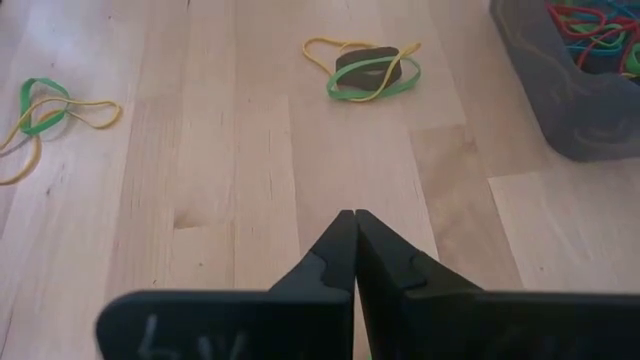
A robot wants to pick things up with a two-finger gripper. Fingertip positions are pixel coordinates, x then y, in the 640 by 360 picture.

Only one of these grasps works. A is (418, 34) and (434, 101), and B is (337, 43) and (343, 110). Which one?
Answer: B

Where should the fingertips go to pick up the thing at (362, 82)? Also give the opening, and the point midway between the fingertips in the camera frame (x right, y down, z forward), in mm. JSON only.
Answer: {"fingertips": [[317, 77], [414, 71]], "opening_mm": 83, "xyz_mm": [40, -89, 276]}

